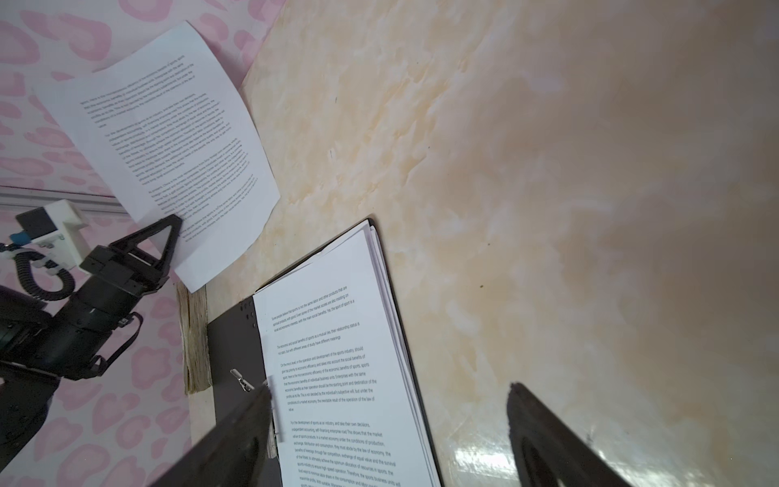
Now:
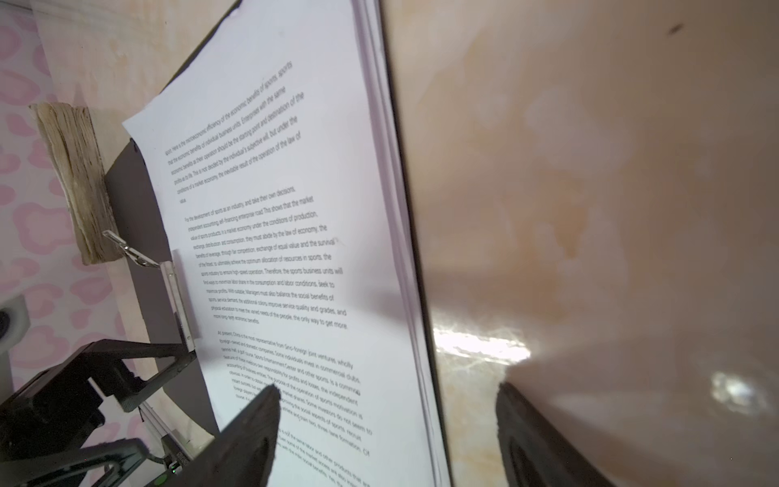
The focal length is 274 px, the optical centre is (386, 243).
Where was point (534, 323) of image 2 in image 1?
[470, 406]
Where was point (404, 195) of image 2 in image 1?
[404, 342]
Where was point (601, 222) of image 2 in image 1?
[481, 354]
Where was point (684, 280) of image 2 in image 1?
[512, 378]
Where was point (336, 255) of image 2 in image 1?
[373, 376]
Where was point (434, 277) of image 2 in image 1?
[424, 385]
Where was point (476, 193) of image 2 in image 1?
[434, 341]
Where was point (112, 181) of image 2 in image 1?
[214, 327]
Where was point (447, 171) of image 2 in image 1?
[421, 331]
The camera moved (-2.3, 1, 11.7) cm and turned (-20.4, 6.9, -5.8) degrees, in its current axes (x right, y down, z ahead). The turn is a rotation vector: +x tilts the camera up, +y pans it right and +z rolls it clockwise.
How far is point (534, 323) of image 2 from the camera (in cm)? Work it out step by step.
Same point in image 1: (470, 406)
Lens distortion: small, but non-square pixels can throw off triangulation
Estimated depth ≈ 8.5 cm
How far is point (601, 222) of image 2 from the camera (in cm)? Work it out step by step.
Same point in image 1: (481, 354)
Lens distortion: small
Without the rotation = (481, 354) rotated by (20.4, -6.9, 5.8) degrees = (434, 256)
Disparity in x = 434 − 601 = -167 px
Pixels from centre = 434 − 386 = 48 px
Depth = (focal length × move right − pixels from centre × move ahead) ÷ disparity = (274 × (-2.3) − 48 × 11.7) ÷ (-167) = (-630.2 − 561.6) ÷ (-167) = -1191.8 ÷ (-167) = 7.1 cm
